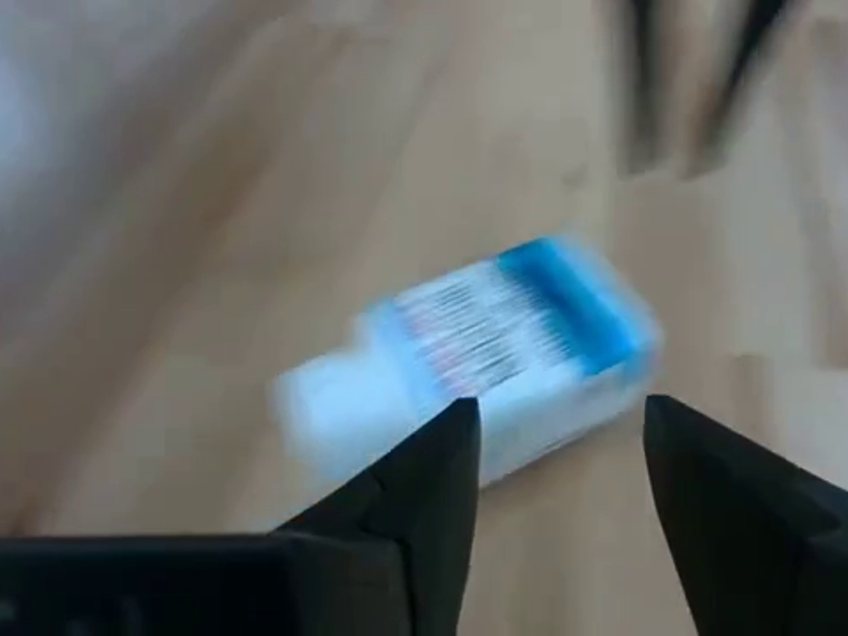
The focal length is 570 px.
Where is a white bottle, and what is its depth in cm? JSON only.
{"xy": [525, 333], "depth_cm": 13.9}
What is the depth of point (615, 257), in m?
0.21
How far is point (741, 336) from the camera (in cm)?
19.2
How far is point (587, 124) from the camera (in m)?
0.26
